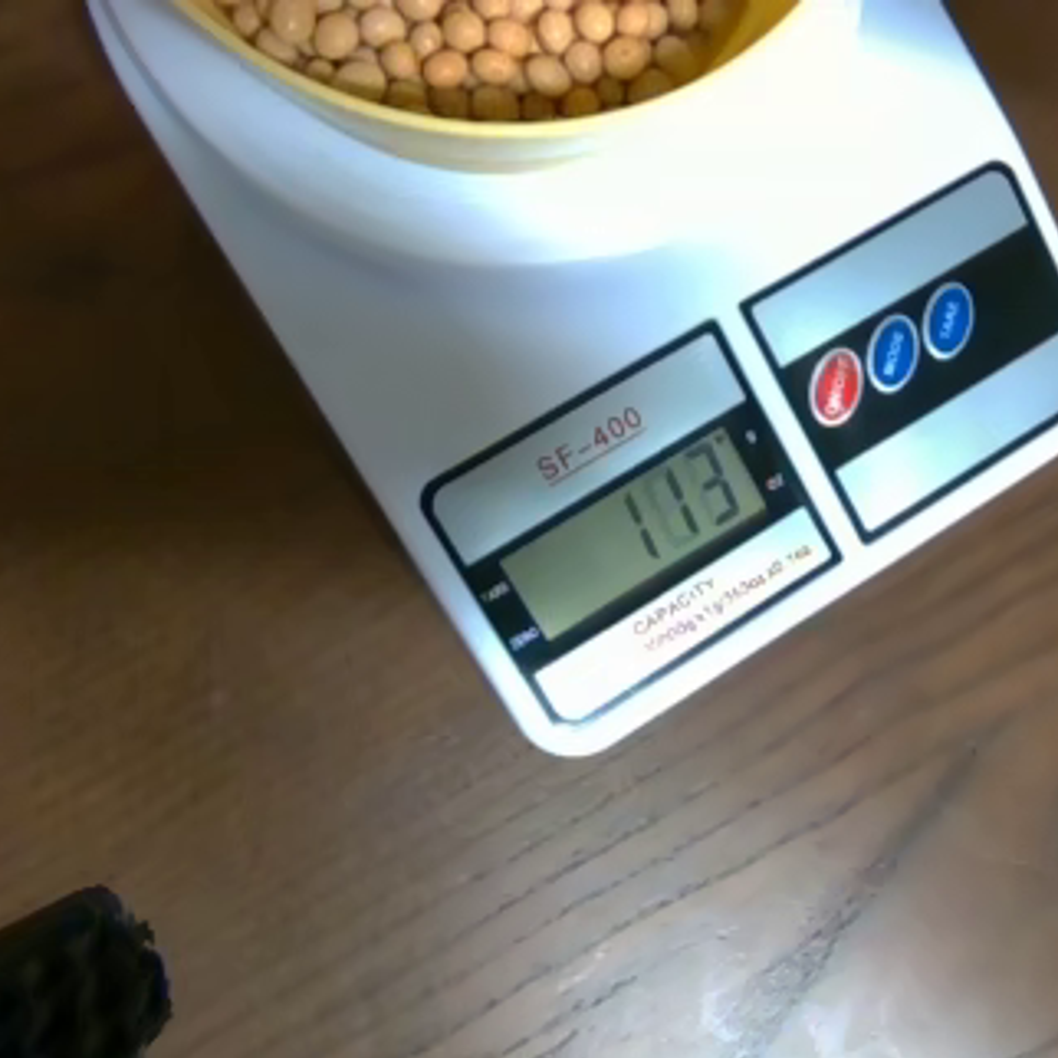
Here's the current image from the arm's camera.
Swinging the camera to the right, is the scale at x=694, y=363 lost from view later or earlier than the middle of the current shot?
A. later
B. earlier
A.
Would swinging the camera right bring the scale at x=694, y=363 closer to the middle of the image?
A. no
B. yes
B.
